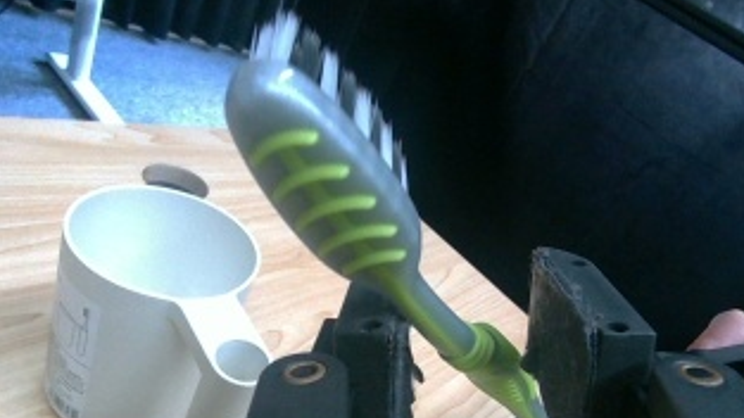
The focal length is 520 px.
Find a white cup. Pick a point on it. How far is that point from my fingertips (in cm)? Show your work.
Where the fingertips would meet: at (467, 310), depth ≈ 11.4 cm
White cup: at (158, 355), depth ≈ 20.3 cm
Forward = object depth - fingertip depth = 20.3 - 11.4 = 8.9 cm
Right of the fingertips ≈ -11.4 cm
Down from the fingertips ≈ 2.4 cm
Total distance = √(forward² + right² + down²) = √(8.9² + (-11.4)² + 2.4²) = 14.7 cm
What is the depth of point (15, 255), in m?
0.287
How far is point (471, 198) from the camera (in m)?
1.348
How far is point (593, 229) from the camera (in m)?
1.202
